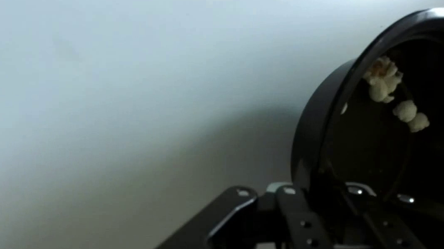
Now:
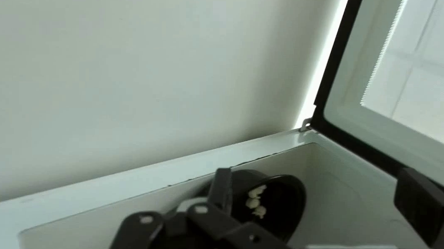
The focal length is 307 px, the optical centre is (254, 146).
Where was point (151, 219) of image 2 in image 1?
on the gripper
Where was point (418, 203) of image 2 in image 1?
on the gripper
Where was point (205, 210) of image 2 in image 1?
on the gripper
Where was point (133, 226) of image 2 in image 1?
on the gripper
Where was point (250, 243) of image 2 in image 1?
on the gripper
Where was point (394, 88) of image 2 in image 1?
out of view
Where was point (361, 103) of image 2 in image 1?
out of view
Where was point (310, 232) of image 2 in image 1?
out of view
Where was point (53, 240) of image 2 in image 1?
out of view
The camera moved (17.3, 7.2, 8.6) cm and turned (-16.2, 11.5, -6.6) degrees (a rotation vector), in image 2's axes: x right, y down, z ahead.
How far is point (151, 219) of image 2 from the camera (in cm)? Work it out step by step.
Same point in image 1: it moves with the camera, so can't triangulate
Estimated depth ~ 10.6 cm
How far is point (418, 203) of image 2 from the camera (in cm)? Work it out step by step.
Same point in image 1: it moves with the camera, so can't triangulate
Estimated depth ~ 13.8 cm
